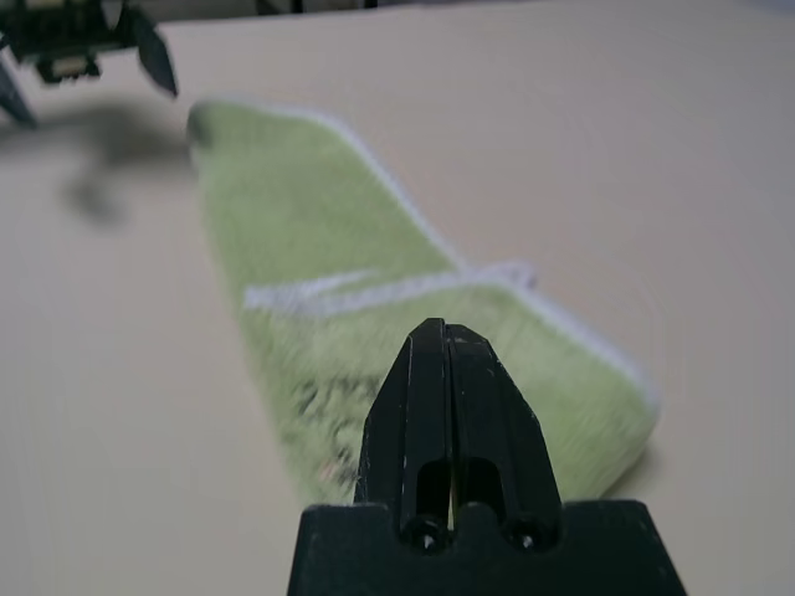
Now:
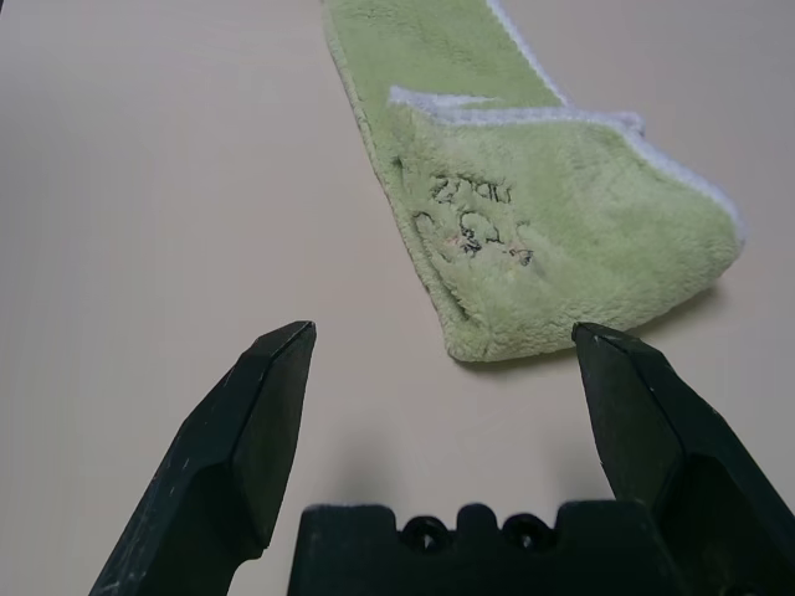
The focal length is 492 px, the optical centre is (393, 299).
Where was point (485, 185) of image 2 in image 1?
[362, 384]
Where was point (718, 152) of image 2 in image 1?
[628, 263]
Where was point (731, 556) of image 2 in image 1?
on the gripper
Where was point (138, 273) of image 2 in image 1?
out of view
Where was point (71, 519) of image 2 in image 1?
out of view
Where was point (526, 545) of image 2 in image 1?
on the gripper
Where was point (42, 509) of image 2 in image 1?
out of view
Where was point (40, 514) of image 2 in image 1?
out of view
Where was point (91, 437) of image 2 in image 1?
out of view
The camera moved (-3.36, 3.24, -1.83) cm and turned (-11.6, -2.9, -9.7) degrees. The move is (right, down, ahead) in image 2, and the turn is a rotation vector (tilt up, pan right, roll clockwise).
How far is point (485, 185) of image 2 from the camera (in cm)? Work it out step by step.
In image 1: (362, 384)
Lens distortion: small
Corrected for the turn = (362, 384) rotated by (11.6, 2.9, 9.7) degrees = (382, 280)
Shift in x = 382 - 485 = -103 px
Pixels from centre = 382 - 393 = -11 px
Depth = (focal length * move right - pixels from centre * move ahead) / shift = (492 * (-3.36) - (-11) * (-1.83)) / (-103) = (-1653.12 - 20.13) / (-103) = -1673.25 / (-103) = 16.2 cm
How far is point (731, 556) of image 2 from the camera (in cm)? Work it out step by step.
In image 1: it moves with the camera, so can't triangulate
Estimated depth ~ 7.2 cm
